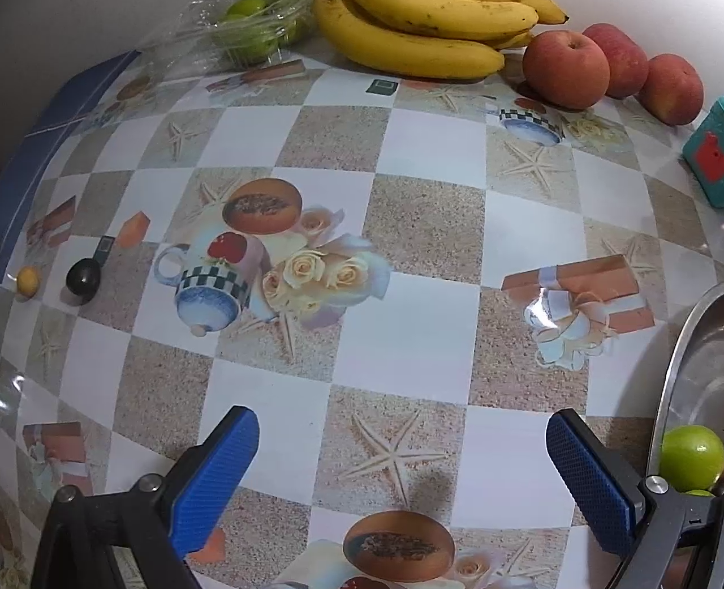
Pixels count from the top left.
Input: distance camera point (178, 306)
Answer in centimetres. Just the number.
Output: 18.4
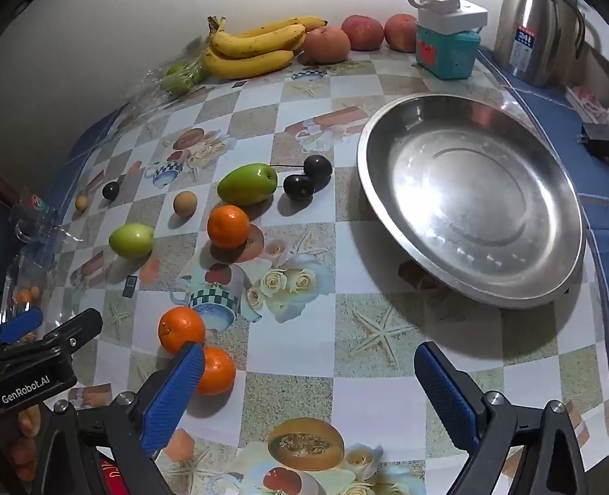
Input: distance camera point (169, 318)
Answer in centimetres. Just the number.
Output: 17.2
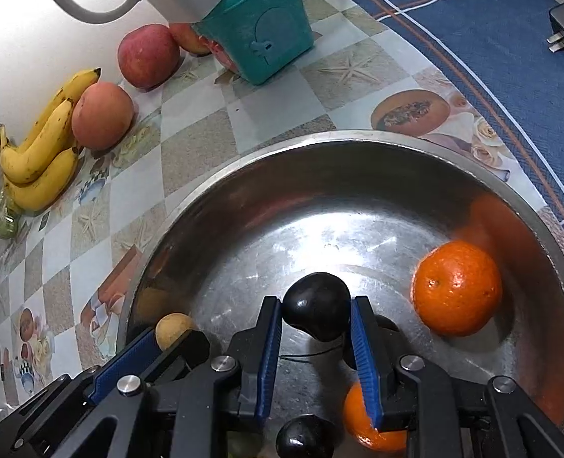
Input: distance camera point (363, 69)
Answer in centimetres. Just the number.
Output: 19.9
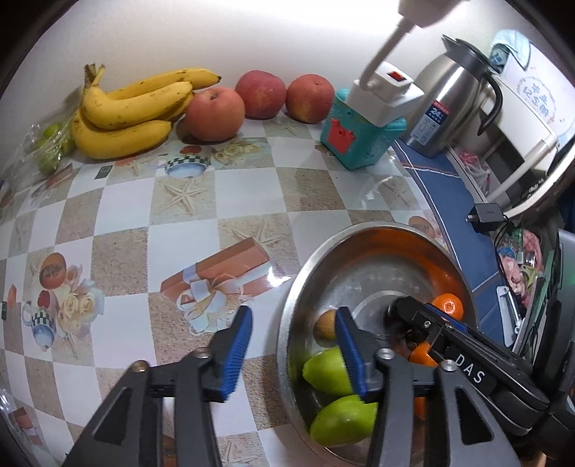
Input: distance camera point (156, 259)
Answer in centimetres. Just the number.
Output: 16.2
